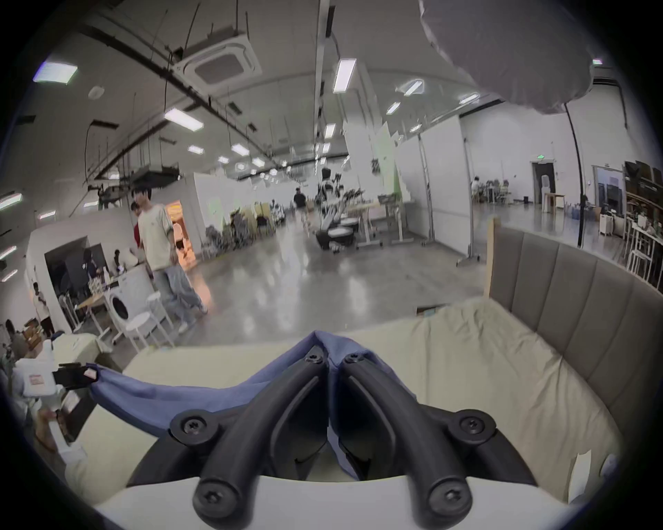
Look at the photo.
Operator: Which is nearer to us in this shot, the point at [288, 284] or the point at [452, 361]?
Robot: The point at [452, 361].
Operator: Which is nearer to us in this shot, the point at [431, 225] or the point at [237, 321]?
Robot: The point at [237, 321].
Operator: Which is nearer to us in this shot, the point at [442, 286] or the point at [221, 289]?
Robot: The point at [442, 286].
Operator: distance the point at [288, 284] and the point at [237, 321]
[cm] No need to be exact. Write numbers in words.
Robot: Eighty-nine centimetres.
Operator: How far from the camera would you say the point at [321, 270] is in cm? No need to be exact. Write numbers in words.
Robot: Two hundred eighty-eight centimetres.
Operator: Quick check: how far is the point at [431, 225] from the point at [221, 289] in cm? No need to be exact. Write numbers in words.
Robot: Three hundred sixty-three centimetres.
